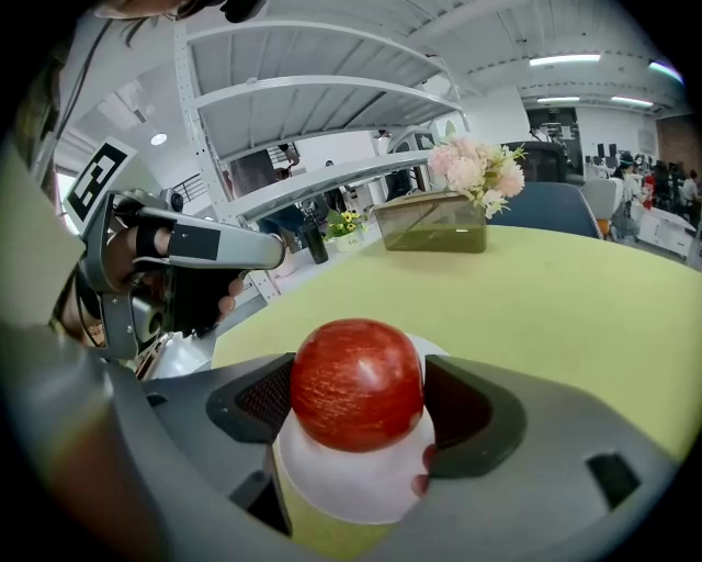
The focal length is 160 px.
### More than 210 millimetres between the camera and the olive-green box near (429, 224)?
yes

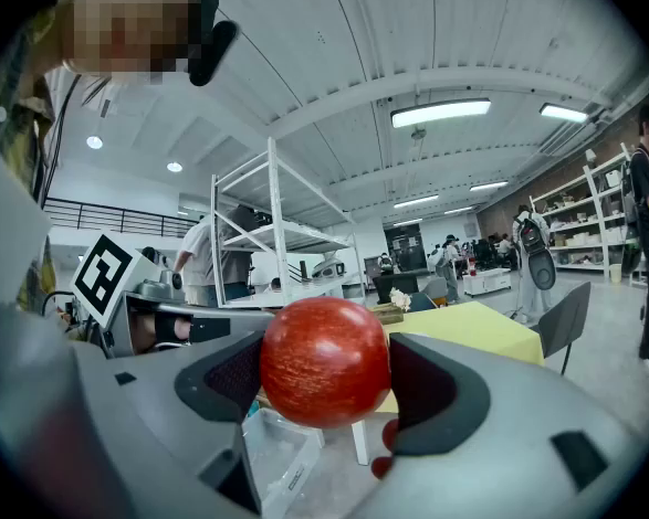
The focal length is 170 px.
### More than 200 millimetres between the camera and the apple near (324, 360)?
no

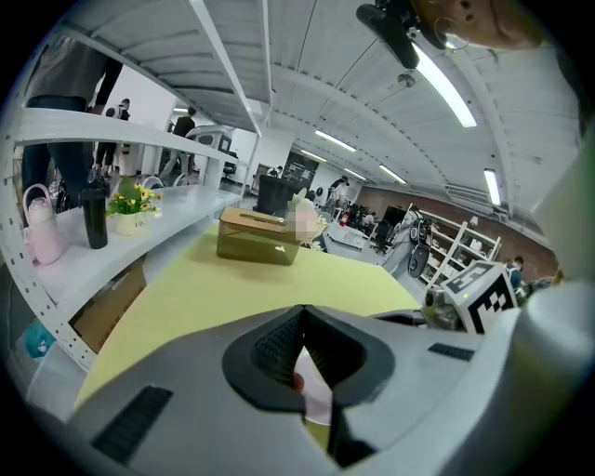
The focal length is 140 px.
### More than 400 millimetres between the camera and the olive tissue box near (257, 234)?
no

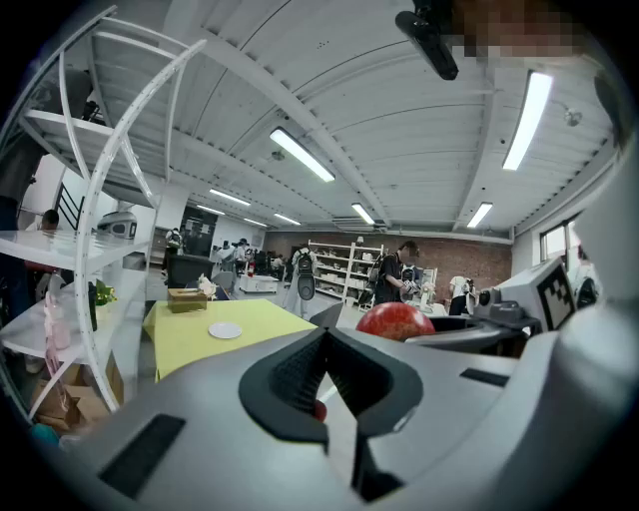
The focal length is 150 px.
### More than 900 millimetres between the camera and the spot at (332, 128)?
yes

